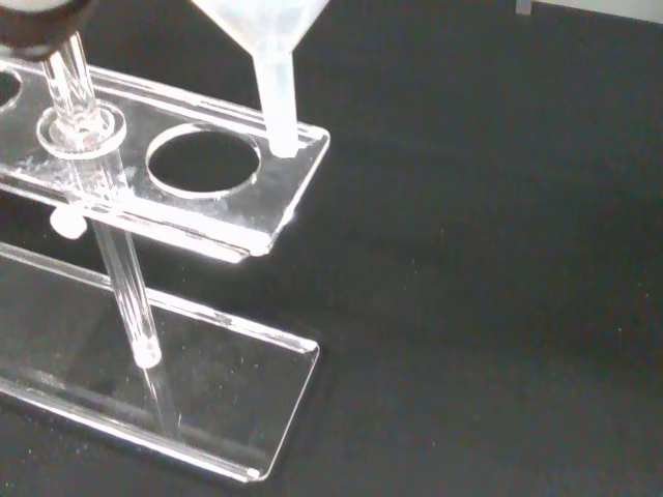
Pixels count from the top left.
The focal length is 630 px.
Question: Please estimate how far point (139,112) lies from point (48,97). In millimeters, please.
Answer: 41

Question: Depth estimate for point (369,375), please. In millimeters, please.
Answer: 412

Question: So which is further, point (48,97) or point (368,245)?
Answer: point (368,245)

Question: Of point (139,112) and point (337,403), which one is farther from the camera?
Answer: point (337,403)

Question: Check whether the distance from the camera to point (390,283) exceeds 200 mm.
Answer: Yes

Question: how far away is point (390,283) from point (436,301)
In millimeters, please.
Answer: 36

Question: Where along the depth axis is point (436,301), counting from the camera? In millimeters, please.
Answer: 456

